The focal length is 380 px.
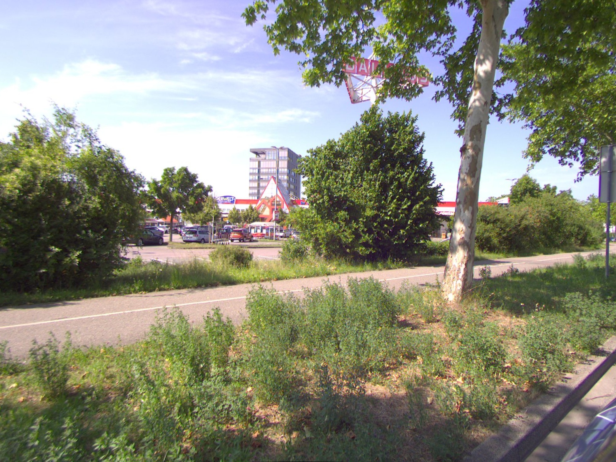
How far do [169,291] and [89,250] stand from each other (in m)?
1.96

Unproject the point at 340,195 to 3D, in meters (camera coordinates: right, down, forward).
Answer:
(1.29, -1.37, 15.03)

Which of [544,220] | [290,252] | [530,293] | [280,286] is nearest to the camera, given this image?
[530,293]

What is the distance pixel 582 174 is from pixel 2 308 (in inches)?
862

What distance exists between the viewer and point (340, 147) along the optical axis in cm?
1759

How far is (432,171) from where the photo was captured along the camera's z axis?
17.7m

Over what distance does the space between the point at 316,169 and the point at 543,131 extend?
35.3 feet

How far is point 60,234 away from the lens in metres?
8.16

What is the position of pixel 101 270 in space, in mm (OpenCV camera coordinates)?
(-4643, 842, 8508)

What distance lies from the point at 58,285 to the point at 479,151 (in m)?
8.84

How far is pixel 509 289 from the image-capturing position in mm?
8899

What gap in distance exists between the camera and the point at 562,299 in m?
7.77

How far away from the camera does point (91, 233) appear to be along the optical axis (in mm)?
8470

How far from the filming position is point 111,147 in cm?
920

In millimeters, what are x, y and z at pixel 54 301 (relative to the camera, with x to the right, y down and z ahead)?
(-4911, 1318, 7346)

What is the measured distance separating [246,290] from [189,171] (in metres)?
28.4

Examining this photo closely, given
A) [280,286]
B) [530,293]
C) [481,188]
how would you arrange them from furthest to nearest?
[280,286], [530,293], [481,188]

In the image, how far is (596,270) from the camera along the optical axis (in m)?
13.1

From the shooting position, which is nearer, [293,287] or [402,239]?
[293,287]

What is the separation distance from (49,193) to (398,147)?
12.2 meters

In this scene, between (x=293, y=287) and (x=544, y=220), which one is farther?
(x=544, y=220)

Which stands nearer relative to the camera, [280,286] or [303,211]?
[280,286]

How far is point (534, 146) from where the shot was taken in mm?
17391
